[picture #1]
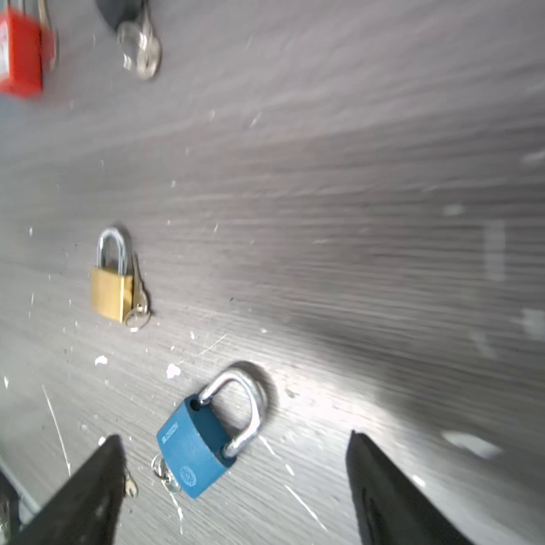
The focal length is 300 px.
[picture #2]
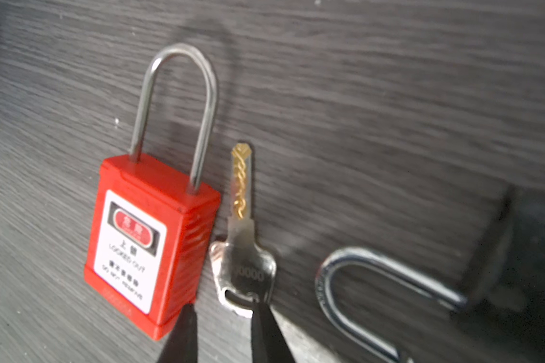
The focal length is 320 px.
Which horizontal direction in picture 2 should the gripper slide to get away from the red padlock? right
